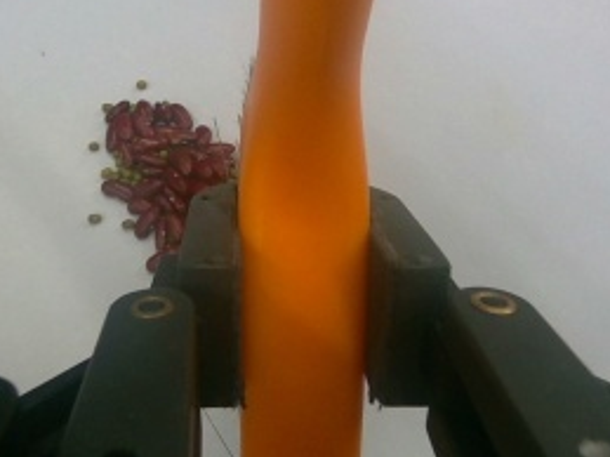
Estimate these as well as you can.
Looking at the beans at pixel x=161, y=182 and the spot at pixel x=326, y=389, what sits nearer the lens is the spot at pixel x=326, y=389.
Looking at the spot at pixel x=521, y=290 and the spot at pixel x=262, y=208, what sits nearer the lens is the spot at pixel x=262, y=208.
Looking at the spot at pixel x=177, y=147 and the spot at pixel x=538, y=335, what sits nearer the lens is the spot at pixel x=538, y=335.
